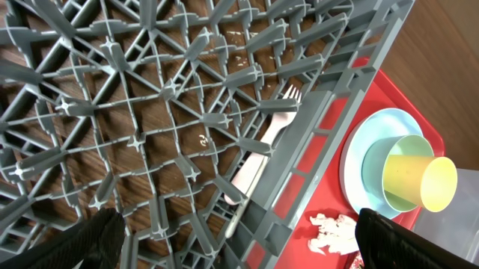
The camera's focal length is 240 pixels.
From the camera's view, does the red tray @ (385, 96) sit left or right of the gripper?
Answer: right
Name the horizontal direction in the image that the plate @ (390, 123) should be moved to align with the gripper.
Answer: left
